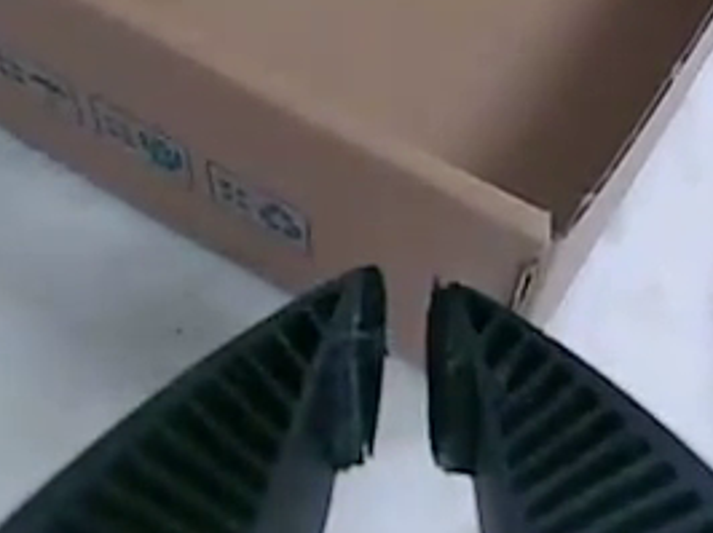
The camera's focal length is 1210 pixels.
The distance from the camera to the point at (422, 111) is 23.6 cm.
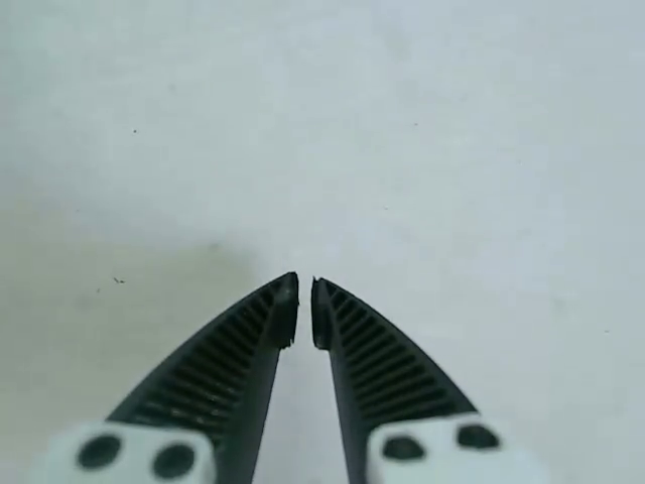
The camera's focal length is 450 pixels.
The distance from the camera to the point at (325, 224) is 15.2 cm.
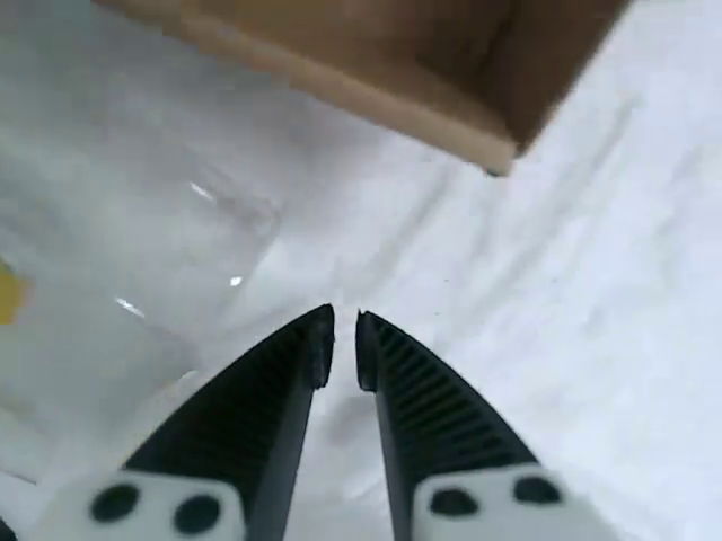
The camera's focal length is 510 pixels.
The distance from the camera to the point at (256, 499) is 7.8 cm.
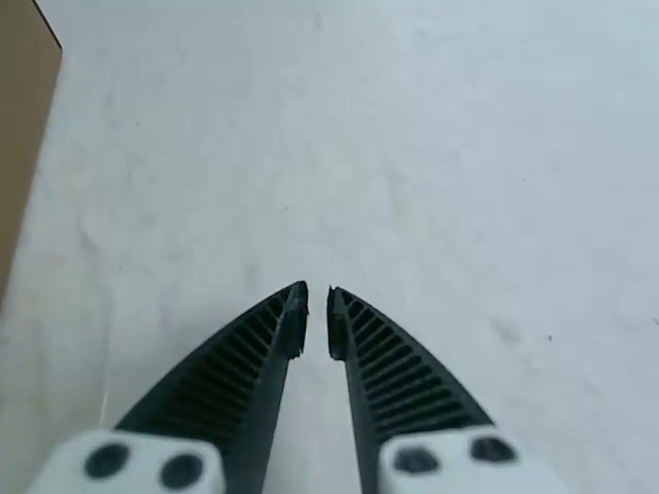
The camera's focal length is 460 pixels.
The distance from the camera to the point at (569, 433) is 16.0 cm.
